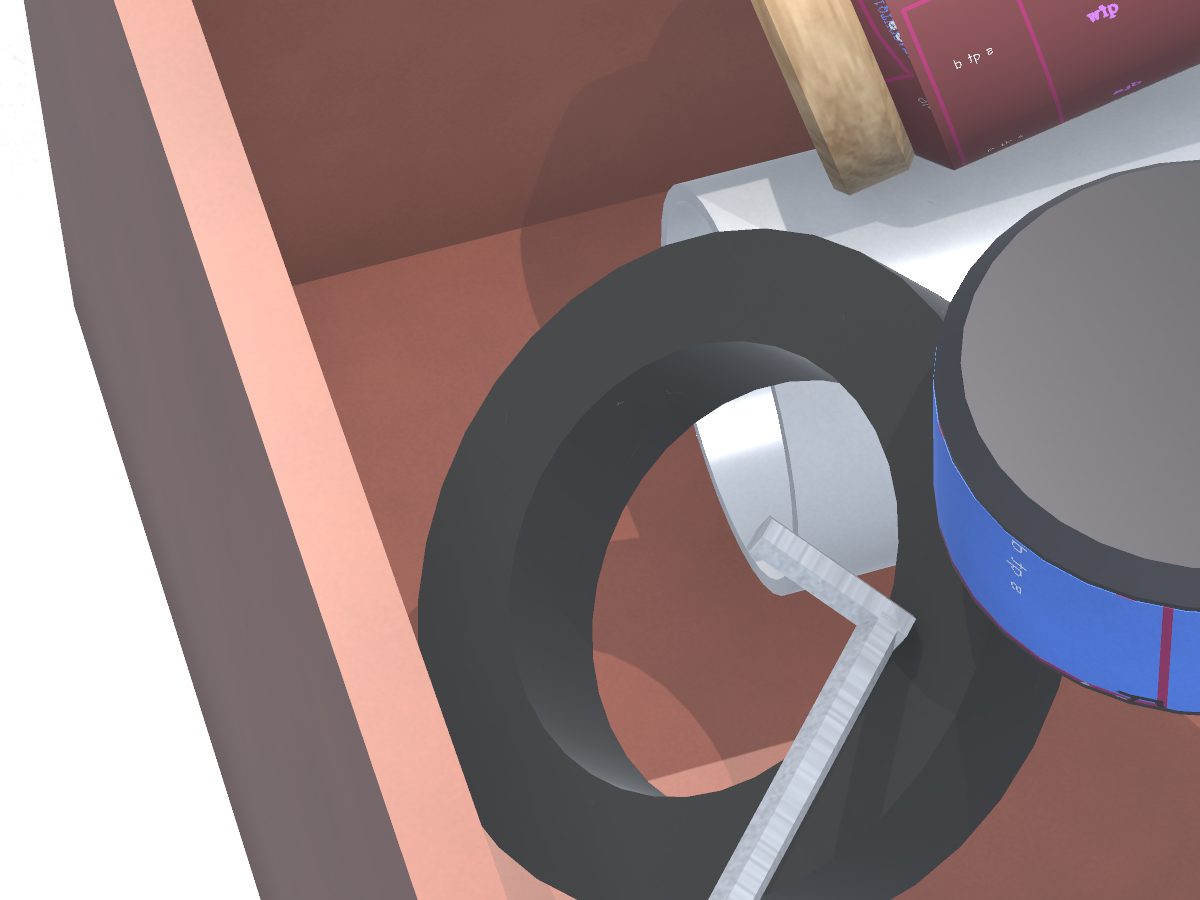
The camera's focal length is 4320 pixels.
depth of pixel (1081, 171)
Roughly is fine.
75cm.
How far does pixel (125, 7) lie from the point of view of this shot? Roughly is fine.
62cm.
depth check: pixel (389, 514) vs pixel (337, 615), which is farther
Pixel (389, 514).
